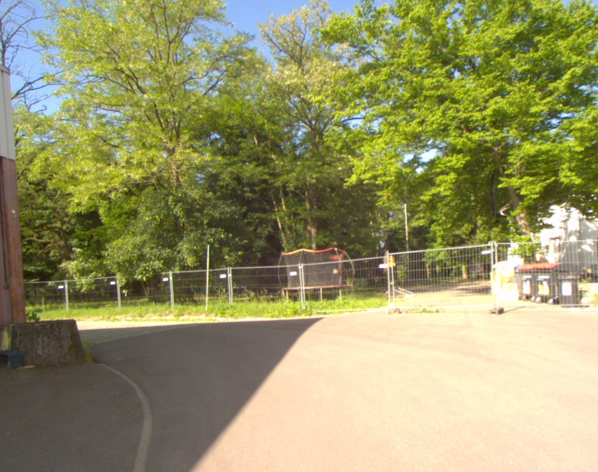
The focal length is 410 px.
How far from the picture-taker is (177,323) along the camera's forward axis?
16.5 m

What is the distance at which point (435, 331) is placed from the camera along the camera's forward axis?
10471mm

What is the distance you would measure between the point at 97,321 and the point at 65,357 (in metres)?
13.6

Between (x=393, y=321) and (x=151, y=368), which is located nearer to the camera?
(x=151, y=368)

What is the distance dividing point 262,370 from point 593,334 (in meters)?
7.73

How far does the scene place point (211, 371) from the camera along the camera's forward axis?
288 inches

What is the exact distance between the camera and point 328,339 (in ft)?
33.6

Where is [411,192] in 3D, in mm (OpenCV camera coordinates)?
(6113, -2269, 22138)

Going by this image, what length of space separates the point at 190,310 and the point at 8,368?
1076 cm

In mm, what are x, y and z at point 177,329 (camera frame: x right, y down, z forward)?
(-4038, 3208, 13993)

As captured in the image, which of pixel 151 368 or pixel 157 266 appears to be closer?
pixel 151 368

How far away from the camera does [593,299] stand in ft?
44.9

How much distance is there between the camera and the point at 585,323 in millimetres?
10595

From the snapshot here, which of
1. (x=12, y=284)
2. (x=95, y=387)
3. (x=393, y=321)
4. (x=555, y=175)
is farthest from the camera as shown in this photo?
(x=555, y=175)

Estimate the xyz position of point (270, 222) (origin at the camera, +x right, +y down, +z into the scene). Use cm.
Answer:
(-226, -105, 3591)

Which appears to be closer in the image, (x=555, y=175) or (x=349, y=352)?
(x=349, y=352)

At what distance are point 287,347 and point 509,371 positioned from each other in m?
4.67

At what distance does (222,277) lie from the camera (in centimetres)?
2066

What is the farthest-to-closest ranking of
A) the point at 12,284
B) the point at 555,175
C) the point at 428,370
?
1. the point at 555,175
2. the point at 12,284
3. the point at 428,370

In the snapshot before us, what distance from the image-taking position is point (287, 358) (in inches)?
306

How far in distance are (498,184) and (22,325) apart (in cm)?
1795

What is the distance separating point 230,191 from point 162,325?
67.4 feet

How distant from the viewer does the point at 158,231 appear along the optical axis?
2112 centimetres
